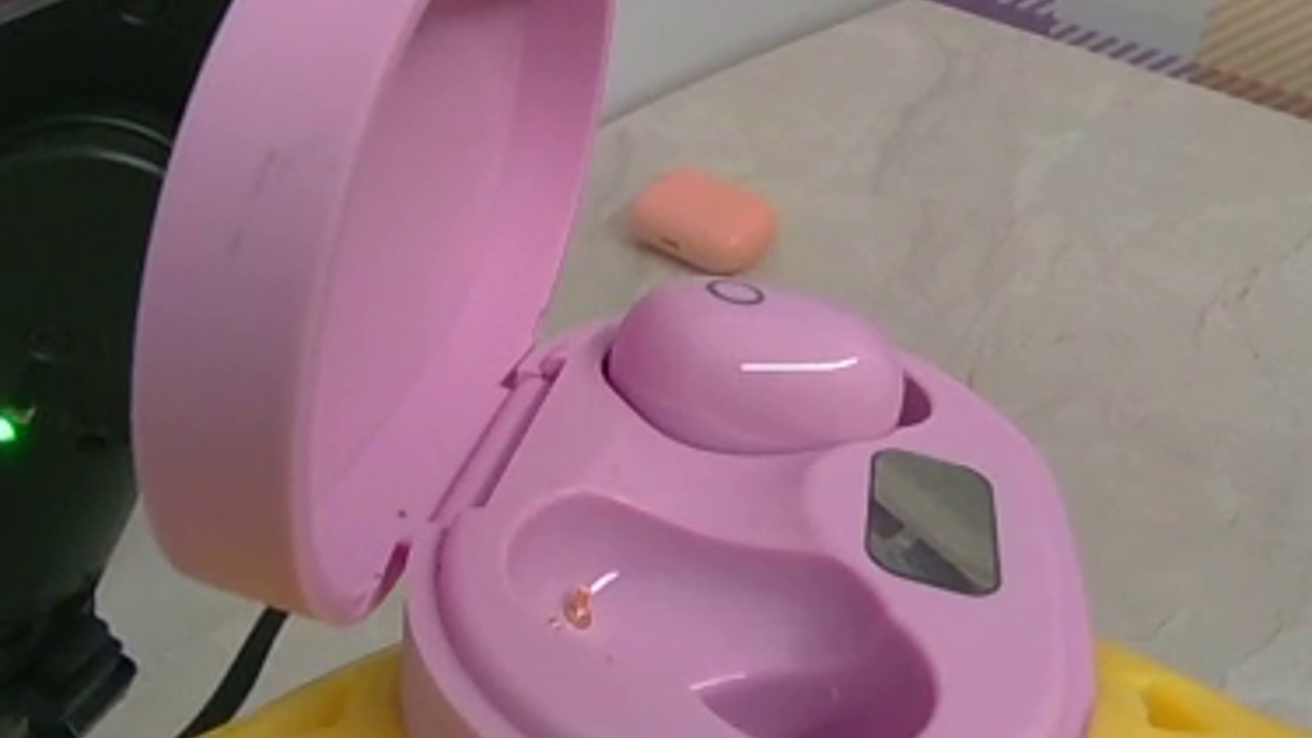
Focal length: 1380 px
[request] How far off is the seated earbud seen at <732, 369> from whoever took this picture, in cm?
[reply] The depth is 9.2 cm.
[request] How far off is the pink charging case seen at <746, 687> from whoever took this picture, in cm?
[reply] The depth is 7.4 cm.
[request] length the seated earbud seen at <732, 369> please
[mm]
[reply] I'd put the seated earbud seen at <732, 369> at 21 mm.
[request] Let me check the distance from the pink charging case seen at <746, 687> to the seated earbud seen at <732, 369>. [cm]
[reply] It comes to 2.3 cm.
